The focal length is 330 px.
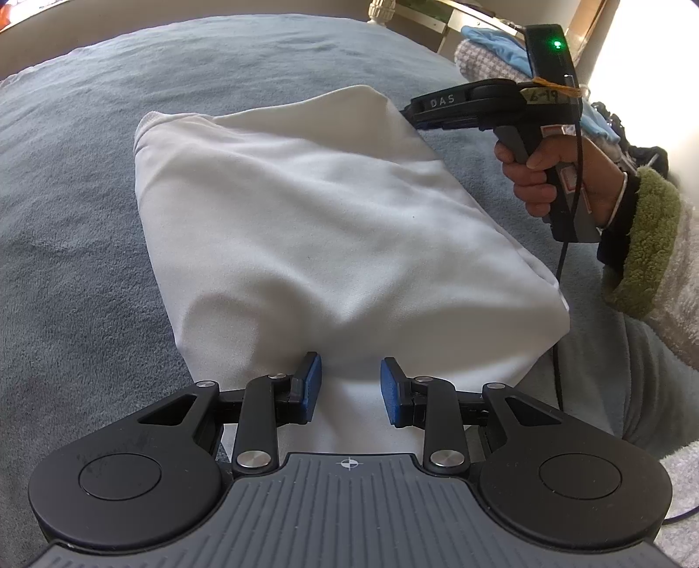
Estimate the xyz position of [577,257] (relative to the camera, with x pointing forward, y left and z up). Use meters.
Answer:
(0.296, -0.252, 0.026)

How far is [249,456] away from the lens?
0.059 m

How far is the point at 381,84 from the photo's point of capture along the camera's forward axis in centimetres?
41.7

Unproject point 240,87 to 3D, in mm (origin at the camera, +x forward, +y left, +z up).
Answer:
(326, 136, 236)

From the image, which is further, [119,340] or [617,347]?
[617,347]

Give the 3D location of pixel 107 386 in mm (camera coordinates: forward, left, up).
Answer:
(127, 128, -55)

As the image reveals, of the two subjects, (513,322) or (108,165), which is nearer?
(513,322)

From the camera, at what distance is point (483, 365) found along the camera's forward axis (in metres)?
0.162

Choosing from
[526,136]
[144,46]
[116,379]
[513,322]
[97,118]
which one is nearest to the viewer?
[116,379]

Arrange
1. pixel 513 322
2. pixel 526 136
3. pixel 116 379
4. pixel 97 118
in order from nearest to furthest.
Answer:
pixel 116 379
pixel 513 322
pixel 526 136
pixel 97 118

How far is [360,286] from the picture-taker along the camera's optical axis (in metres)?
0.153

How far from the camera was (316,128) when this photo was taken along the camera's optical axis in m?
0.221

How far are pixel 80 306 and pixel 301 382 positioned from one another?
154 millimetres

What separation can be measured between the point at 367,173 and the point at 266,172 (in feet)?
0.225

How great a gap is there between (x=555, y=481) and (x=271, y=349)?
0.382ft

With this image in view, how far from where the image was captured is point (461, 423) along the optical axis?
0.071 m

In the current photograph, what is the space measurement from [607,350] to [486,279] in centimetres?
19.0

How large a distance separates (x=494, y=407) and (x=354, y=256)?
0.105 meters

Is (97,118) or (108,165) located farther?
(97,118)

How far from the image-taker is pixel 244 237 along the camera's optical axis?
150 millimetres

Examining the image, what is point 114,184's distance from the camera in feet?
0.659

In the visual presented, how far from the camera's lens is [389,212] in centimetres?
18.3

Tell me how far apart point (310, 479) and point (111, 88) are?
0.496m
